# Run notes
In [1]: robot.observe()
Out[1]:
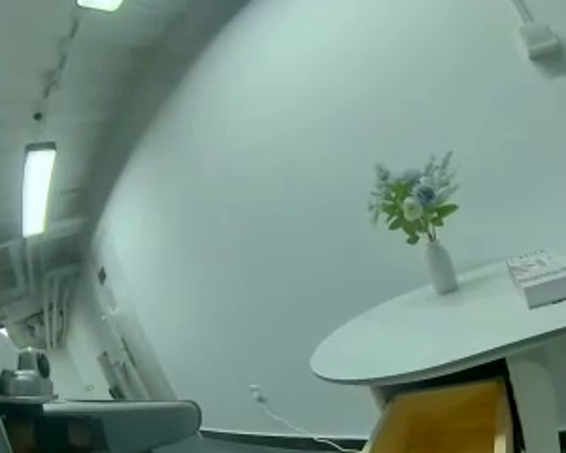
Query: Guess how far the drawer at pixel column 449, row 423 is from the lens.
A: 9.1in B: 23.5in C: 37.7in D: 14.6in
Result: D: 14.6in
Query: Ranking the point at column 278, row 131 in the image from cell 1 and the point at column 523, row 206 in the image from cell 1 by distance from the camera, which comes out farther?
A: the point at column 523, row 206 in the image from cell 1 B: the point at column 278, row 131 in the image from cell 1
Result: B: the point at column 278, row 131 in the image from cell 1
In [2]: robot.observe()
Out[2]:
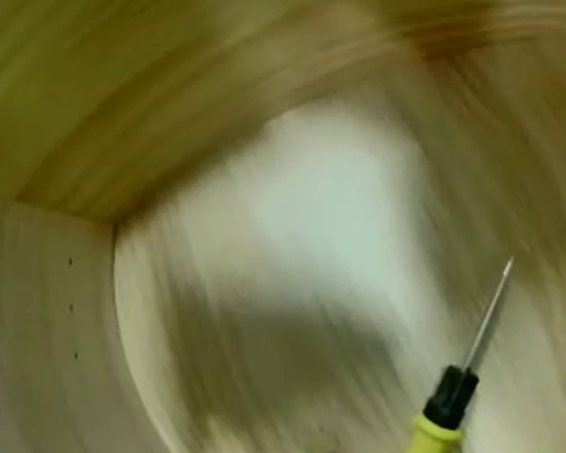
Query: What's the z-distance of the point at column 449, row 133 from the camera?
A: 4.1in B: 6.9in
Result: A: 4.1in
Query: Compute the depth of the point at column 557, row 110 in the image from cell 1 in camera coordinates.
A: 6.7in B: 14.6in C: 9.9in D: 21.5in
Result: D: 21.5in
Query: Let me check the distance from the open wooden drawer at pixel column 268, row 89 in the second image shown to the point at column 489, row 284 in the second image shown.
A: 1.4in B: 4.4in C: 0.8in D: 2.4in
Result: B: 4.4in
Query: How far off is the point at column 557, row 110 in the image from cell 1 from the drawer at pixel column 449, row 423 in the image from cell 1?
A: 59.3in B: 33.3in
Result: B: 33.3in
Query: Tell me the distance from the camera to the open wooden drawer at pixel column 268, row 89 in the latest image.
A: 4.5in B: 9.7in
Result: A: 4.5in
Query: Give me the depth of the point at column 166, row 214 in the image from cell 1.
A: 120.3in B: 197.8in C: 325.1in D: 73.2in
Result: D: 73.2in
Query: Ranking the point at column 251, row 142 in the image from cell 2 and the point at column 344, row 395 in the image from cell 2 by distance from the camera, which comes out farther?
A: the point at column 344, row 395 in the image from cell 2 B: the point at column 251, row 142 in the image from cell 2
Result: B: the point at column 251, row 142 in the image from cell 2
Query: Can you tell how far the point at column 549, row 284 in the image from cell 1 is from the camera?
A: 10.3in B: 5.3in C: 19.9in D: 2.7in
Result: A: 10.3in
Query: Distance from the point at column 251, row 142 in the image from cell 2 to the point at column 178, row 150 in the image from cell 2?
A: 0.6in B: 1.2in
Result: B: 1.2in
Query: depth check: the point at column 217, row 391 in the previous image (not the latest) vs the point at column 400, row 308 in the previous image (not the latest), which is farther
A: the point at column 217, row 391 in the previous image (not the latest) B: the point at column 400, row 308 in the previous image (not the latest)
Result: A: the point at column 217, row 391 in the previous image (not the latest)
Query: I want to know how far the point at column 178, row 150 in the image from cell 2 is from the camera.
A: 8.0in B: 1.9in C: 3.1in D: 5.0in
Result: D: 5.0in
